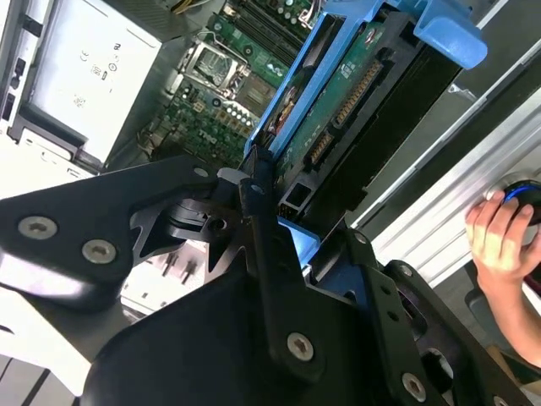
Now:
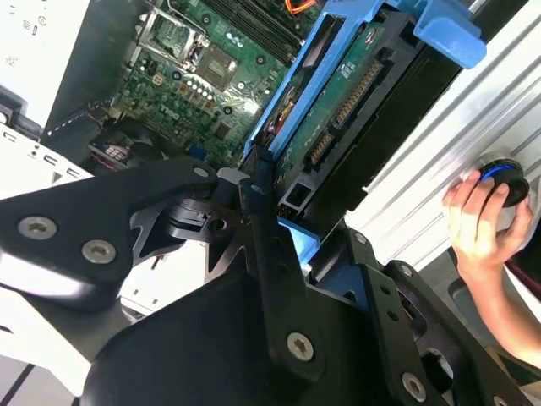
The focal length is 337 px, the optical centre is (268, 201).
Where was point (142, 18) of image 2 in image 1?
[189, 51]
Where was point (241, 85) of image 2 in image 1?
hidden
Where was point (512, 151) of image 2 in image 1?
[534, 172]
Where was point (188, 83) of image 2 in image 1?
[228, 110]
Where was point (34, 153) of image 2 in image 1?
hidden
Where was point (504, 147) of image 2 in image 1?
[527, 168]
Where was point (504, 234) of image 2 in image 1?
[525, 250]
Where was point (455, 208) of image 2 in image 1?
[479, 227]
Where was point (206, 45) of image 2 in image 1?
[247, 74]
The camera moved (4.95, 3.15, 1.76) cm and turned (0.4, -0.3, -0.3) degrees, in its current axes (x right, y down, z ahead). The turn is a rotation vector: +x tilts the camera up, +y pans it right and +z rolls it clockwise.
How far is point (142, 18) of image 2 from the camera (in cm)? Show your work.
In image 1: (189, 51)
Lens distortion: small
Without the rotation = (189, 51) rotated by (-0.4, 0.3, 0.3) degrees = (192, 54)
Shift in x = 192 - 142 = 50 px
Pixels from centre = 192 - 268 = -76 px
Depth = (focal length · move right - pixels from centre · move ahead) / shift = (337 · 4.95 - (-76) · 1.76) / 50 = (1668.15 - (-133.76)) / 50 = 1801.91 / 50 = 36.0 cm
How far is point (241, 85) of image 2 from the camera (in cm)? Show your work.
In image 1: hidden, so can't triangulate
Depth ≈ 41.1 cm
